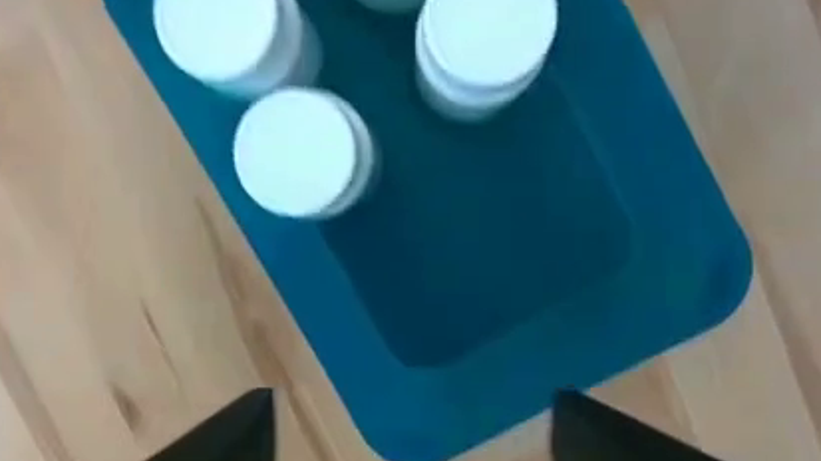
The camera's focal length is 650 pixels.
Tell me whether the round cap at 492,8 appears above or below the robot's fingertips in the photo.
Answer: above
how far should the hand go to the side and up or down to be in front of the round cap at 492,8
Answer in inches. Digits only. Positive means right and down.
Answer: [+1.0, -2.8]
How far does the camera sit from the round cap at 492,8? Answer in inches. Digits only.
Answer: 6.7
